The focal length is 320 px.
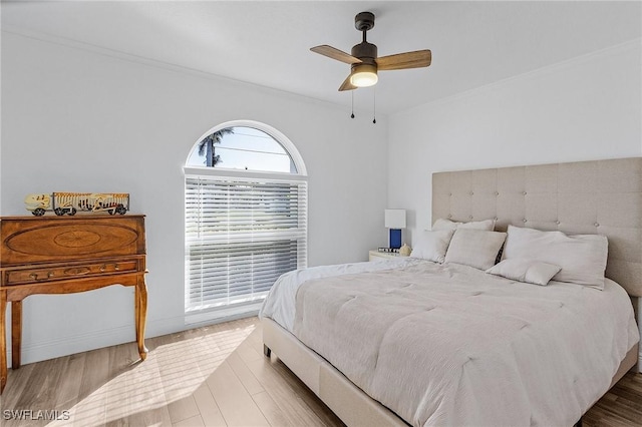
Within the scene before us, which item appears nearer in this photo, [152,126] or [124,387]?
[124,387]

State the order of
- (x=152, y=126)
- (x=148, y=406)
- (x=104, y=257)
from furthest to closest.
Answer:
(x=152, y=126)
(x=104, y=257)
(x=148, y=406)

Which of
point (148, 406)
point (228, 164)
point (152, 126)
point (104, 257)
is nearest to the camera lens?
point (148, 406)

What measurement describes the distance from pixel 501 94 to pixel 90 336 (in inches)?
177

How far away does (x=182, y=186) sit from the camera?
125 inches

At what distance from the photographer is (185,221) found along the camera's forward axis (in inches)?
126

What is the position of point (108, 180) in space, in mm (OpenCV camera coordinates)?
(-1863, -286, 2824)

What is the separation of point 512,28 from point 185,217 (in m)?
3.19

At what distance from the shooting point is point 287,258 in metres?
4.00

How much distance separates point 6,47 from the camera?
7.98 feet

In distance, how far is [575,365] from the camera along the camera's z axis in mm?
1629

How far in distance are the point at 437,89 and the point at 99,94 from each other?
3334 millimetres

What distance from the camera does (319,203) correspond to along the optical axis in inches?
162

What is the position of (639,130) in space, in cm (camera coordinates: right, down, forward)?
(245, -64, 248)

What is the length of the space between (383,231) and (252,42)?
3086mm

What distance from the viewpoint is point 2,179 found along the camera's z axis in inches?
96.1

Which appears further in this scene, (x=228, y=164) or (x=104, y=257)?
(x=228, y=164)

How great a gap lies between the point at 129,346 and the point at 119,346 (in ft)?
0.28

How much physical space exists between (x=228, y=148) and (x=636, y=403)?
3938 mm

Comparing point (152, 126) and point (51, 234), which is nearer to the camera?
point (51, 234)

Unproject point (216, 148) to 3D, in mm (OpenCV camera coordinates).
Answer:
(-1146, -707, 3516)

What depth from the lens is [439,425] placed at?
1.19 m

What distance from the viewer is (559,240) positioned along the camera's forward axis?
259 centimetres
